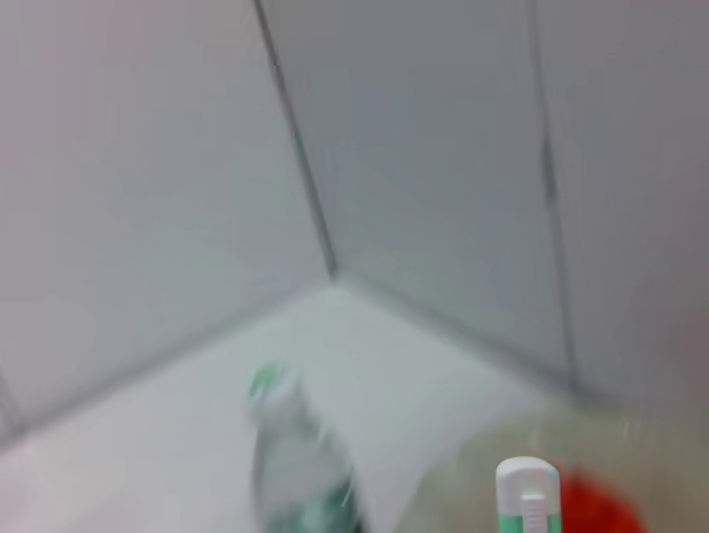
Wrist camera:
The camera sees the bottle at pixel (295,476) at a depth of 387 millimetres.
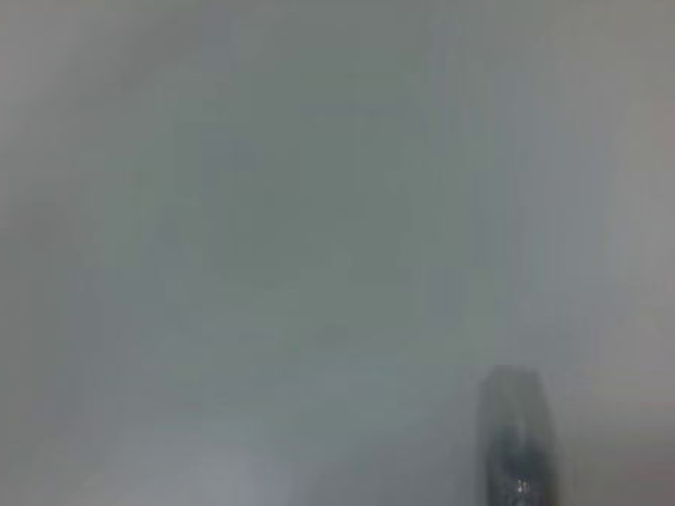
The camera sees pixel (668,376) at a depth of 200 millimetres.
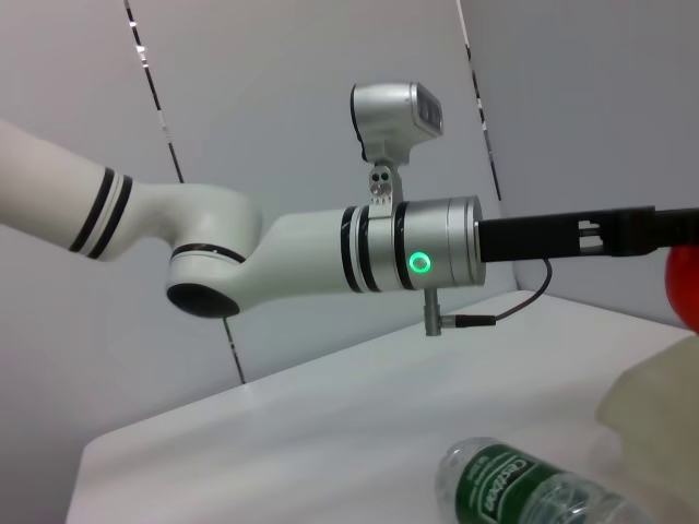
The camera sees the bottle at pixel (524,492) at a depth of 350 millimetres.
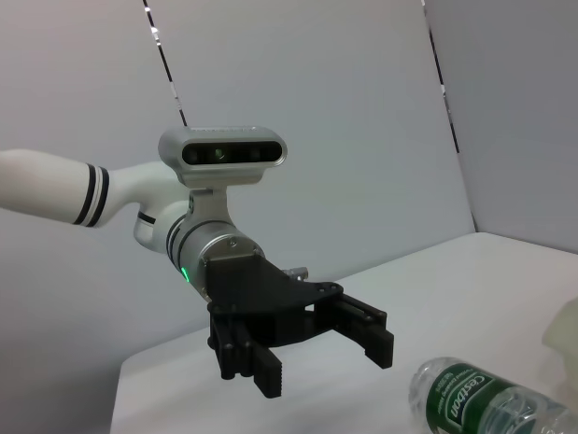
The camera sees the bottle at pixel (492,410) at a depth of 357 millimetres.
